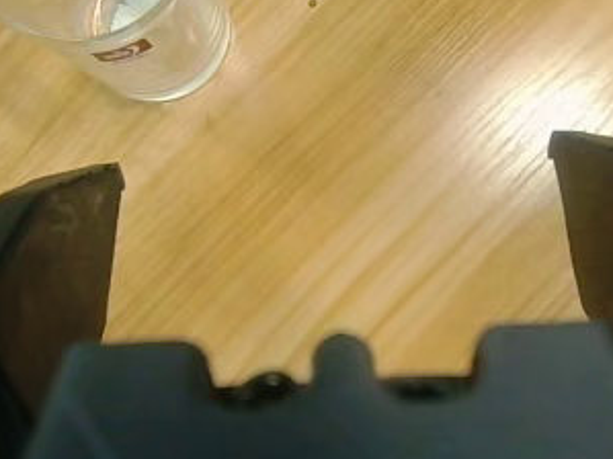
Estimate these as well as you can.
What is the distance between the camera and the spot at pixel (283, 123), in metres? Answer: Roughly 0.262m from the viewpoint.
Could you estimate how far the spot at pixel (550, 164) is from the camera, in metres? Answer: Around 0.254m.
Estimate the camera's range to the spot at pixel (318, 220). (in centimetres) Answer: 25.9cm, roughly.
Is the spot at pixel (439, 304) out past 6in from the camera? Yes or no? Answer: Yes
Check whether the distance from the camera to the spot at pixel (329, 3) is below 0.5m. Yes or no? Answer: Yes
